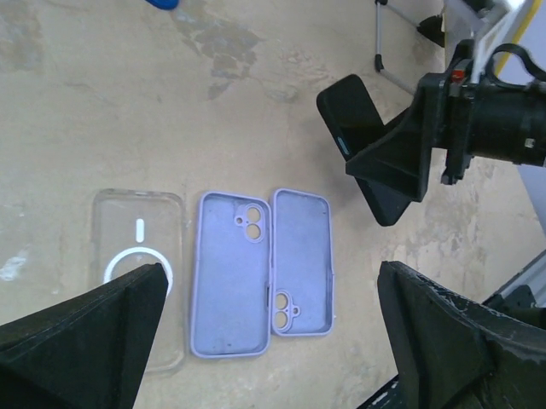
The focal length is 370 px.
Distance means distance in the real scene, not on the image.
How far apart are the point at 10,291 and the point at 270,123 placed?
285 millimetres

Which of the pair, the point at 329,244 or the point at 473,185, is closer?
the point at 329,244

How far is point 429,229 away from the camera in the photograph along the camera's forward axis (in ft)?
1.671

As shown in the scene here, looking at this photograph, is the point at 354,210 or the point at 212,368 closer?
the point at 212,368

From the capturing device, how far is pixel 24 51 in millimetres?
318

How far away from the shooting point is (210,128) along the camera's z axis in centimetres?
38.4

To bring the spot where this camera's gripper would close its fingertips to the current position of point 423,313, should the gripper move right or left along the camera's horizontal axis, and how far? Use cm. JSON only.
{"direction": "right", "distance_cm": 4.3}

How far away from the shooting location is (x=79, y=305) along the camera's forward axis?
3.82 inches

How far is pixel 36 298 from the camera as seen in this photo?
27.7 centimetres

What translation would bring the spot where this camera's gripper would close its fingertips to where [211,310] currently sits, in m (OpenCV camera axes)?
(-0.055, 0.069, 0.183)

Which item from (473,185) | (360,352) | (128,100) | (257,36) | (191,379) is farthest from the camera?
(473,185)

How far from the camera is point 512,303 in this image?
539 mm

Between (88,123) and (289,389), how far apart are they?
307 millimetres

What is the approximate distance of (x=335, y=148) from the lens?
46.0cm

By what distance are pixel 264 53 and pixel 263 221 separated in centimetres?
21.1

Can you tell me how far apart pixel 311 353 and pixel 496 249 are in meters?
0.393

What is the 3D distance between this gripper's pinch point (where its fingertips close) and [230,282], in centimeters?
20.8

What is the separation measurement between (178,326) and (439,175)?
44.0 cm

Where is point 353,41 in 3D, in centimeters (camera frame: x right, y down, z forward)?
(11.9, -24.0, 53.4)

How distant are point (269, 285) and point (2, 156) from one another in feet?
0.804

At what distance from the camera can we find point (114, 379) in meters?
0.106

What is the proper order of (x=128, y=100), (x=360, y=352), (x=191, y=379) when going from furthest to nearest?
(x=360, y=352) → (x=128, y=100) → (x=191, y=379)

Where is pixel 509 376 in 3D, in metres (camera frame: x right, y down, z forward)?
(0.042, 0.030, 0.061)

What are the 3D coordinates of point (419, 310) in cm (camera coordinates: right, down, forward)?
(4.3, 3.1, 10.4)

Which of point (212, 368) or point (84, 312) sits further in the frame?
point (212, 368)

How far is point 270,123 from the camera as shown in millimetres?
422

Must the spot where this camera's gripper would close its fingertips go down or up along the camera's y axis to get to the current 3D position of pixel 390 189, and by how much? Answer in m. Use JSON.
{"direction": "up", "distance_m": 0.040}
